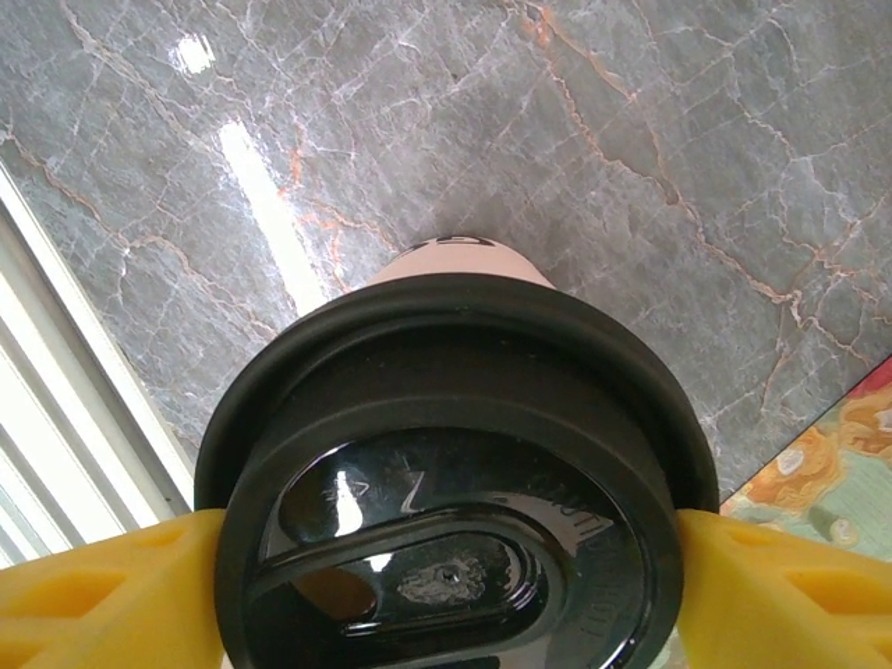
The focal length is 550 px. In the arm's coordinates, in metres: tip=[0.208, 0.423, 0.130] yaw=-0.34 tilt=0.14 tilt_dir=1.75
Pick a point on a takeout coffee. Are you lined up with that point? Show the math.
Takeout coffee: at (449, 462)
Going straight down, the gripper lands at: (453, 534)
Error right in the image ≈ 0.001 m
Error up in the image ≈ 0.022 m
Image right, in the arm's axes = (cos(yaw), sin(yaw)) = (cos(-0.34), sin(-0.34)) = (0.943, -0.333)
Image up, in the arm's axes = (-sin(yaw), cos(yaw)) = (0.333, 0.943)
Move = error right * image right + error up * image up = 0.001 * (0.943, -0.333) + 0.022 * (0.333, 0.943) = (0.008, 0.020) m
Goal = tip + move = (0.208, 0.423) + (0.008, 0.020) = (0.216, 0.443) m
Length of the move = sqrt(0.008^2 + 0.020^2) = 0.022 m
Lined up (within 0.02 m)? 0.022 >= 0.02, so no
